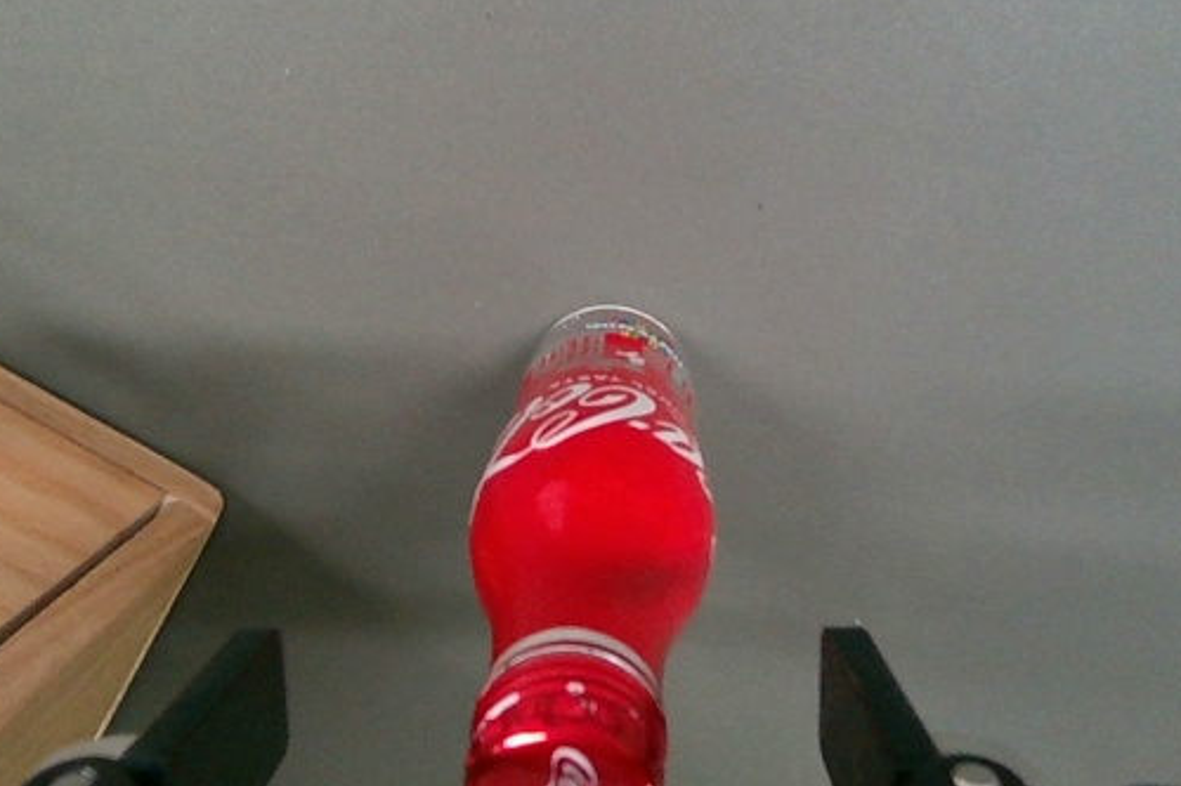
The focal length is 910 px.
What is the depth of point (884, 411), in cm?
29.5
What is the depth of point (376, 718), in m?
0.330
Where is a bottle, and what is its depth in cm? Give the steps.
Position in the image: (589, 572)
Opposite edges: (477, 595), (701, 599)
Apparent size = sqrt((701 - 477)^2 + (599 - 595)^2) = 224 px
True size: about 4.3 cm
Depth = focal length * true size / apparent size = 910 * 4.3 / 224 = 17.5 cm
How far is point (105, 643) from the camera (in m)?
0.243
